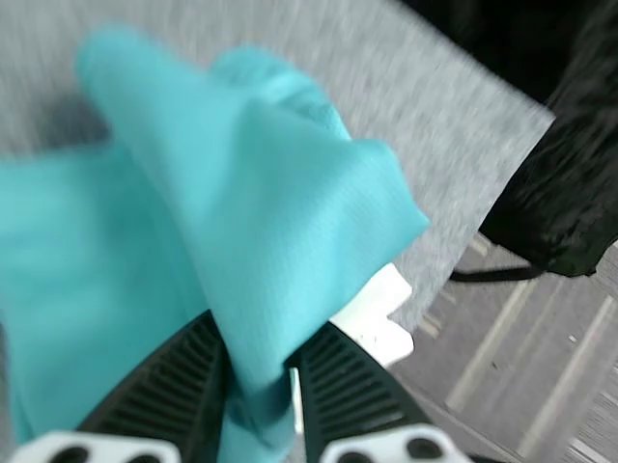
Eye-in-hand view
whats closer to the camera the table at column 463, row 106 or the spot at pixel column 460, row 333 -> table at column 463, row 106
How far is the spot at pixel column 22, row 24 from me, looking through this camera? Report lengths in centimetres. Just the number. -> 25.3
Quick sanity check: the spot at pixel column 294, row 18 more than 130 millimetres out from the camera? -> yep
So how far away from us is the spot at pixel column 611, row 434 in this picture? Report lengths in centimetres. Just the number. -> 111.9
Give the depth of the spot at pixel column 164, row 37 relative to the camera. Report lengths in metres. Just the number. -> 0.267
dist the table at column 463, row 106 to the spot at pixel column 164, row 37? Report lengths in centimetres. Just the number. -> 19.7
